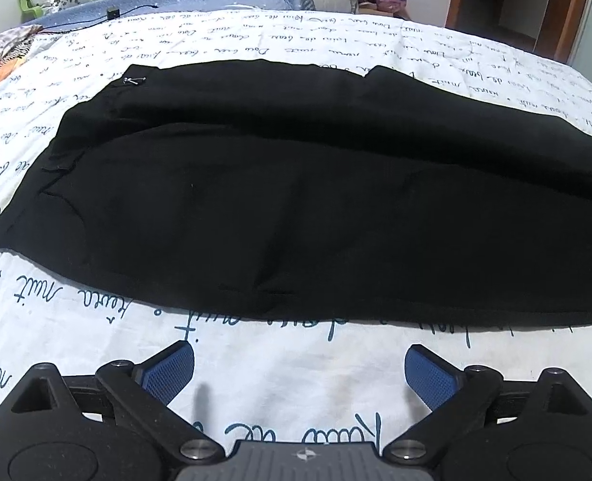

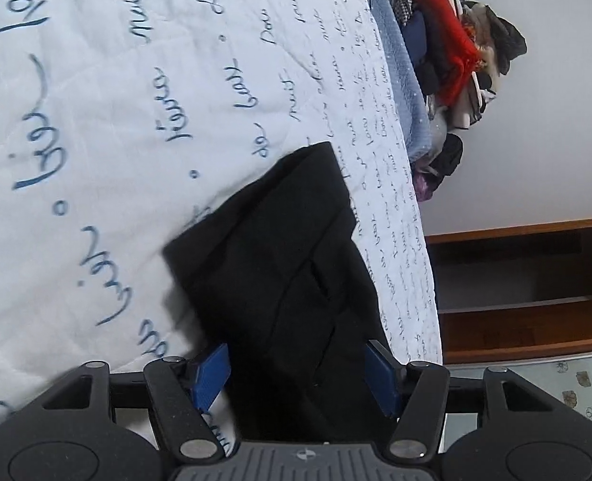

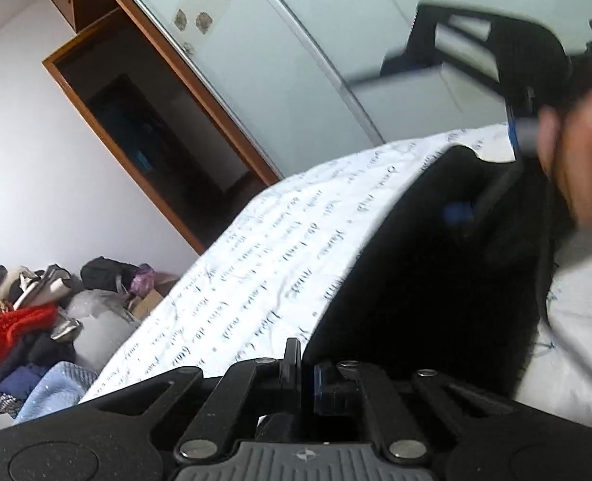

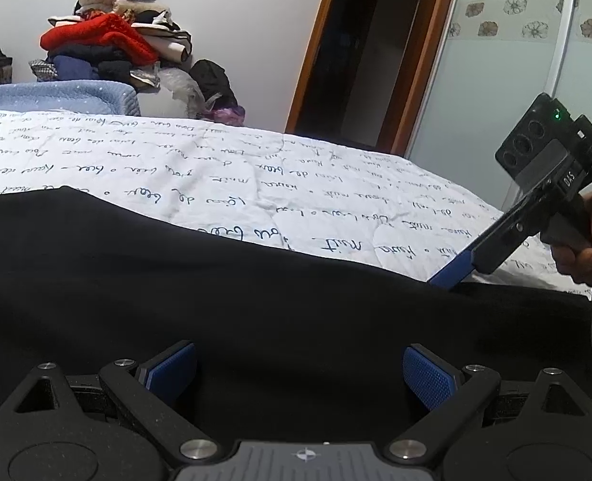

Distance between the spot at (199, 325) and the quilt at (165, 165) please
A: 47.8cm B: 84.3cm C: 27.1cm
C

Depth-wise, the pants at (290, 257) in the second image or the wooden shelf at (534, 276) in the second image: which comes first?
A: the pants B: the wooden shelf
A

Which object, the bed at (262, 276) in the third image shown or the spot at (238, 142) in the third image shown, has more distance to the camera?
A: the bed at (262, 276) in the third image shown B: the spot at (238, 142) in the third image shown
B

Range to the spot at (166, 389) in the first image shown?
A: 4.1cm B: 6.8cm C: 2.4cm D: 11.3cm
D

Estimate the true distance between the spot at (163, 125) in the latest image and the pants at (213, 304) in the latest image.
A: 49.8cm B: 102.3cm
A

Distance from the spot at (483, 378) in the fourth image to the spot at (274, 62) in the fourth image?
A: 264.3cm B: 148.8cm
A

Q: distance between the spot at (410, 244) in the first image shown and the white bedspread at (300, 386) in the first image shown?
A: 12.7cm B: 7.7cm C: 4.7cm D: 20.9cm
A

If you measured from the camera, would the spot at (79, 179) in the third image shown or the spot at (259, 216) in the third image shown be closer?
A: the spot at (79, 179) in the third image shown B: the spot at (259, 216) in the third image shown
B

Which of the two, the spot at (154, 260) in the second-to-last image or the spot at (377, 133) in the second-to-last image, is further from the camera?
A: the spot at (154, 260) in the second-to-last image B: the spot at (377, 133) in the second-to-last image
A

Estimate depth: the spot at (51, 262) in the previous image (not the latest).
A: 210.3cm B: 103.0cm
A

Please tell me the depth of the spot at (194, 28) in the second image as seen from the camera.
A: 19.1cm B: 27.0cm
A

